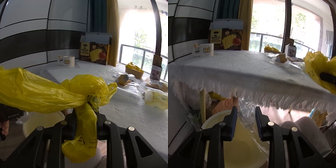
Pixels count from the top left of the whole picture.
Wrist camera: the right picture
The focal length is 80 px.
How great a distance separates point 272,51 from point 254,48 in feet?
6.349

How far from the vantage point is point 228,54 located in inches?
19.38

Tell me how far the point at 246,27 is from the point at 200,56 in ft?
1.865

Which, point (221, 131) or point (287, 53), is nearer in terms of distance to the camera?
point (221, 131)

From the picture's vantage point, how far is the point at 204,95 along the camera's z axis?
17.91 inches

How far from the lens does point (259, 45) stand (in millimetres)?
2275

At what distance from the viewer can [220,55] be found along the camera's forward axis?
1.491 feet

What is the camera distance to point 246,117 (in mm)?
132

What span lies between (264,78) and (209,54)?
0.374 metres

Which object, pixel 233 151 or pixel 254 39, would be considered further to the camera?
pixel 254 39

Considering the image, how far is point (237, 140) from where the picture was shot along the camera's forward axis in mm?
268

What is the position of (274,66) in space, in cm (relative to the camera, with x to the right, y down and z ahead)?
(10.6, -8.3, 36.5)

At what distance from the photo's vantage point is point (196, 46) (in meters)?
0.354

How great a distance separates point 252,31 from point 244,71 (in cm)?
246.8

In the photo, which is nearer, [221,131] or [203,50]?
[221,131]

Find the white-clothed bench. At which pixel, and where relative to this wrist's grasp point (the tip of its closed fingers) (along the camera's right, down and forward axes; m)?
(234, 67), offset (-0.056, -0.104, 0.160)

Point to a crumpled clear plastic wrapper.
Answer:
(246,107)

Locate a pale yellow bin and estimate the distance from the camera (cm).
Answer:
(215, 117), 24.4 cm

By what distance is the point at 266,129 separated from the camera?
7.2 cm

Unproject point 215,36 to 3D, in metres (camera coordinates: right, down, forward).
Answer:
(-0.333, -0.455, 0.596)
